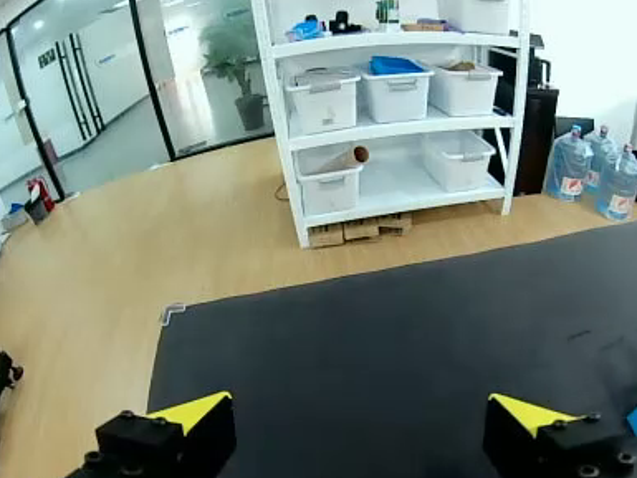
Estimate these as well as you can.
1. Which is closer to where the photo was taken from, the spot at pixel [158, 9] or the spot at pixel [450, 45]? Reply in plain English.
That would be the spot at pixel [450, 45].
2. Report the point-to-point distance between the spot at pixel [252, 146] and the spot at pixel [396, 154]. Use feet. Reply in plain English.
It's about 4.9 feet.
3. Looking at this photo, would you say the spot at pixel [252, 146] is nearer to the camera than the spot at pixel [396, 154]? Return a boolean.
false
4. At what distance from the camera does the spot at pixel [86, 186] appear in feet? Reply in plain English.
About 10.1 feet from the camera.
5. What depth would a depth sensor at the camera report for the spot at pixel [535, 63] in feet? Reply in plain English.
It's about 4.8 feet away.
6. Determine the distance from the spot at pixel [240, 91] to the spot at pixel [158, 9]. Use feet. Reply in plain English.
It comes to 3.7 feet.
